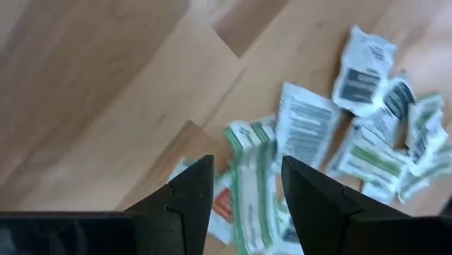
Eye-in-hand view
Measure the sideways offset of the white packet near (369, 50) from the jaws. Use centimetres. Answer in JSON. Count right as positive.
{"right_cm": 8.4}
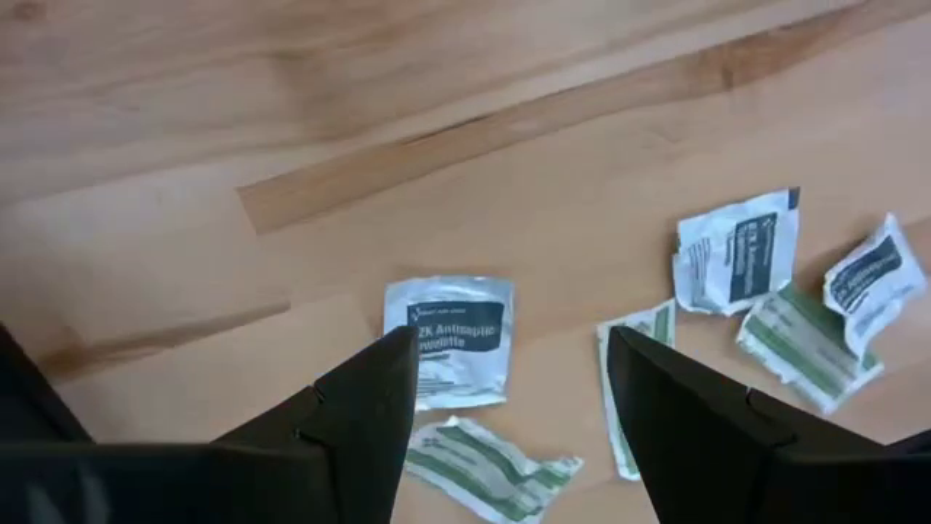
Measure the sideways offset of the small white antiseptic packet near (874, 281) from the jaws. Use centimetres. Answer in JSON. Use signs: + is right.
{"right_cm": 16.7}
